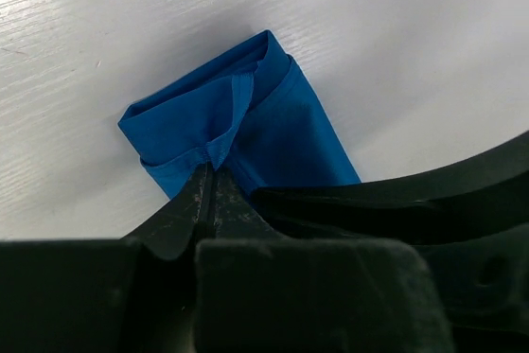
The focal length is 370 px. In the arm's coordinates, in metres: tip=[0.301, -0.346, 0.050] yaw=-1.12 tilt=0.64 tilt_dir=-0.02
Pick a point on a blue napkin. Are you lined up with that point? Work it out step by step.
Blue napkin: pixel (246, 114)
Spot straight below the gripper: (193, 142)
Gap right in the picture ≈ 0.020 m
Gap up in the picture ≈ 0.017 m
Picture right, in the arm's axes = (cos(yaw), sin(yaw)) = (cos(-1.12), sin(-1.12)) = (0.436, -0.900)
Picture up, in the arm's axes = (-sin(yaw), cos(yaw)) = (0.900, 0.436)
Move = gap right × picture right + gap up × picture up = 0.020 × (0.436, -0.900) + 0.017 × (0.900, 0.436) = (0.024, -0.011) m
Target = tip + move = (0.301, -0.346) + (0.024, -0.011) = (0.325, -0.357) m
Length of the move = √(0.024² + (-0.011)²) = 0.026 m
Lined up (within 0.02 m)? 0.026 ≥ 0.02, so no
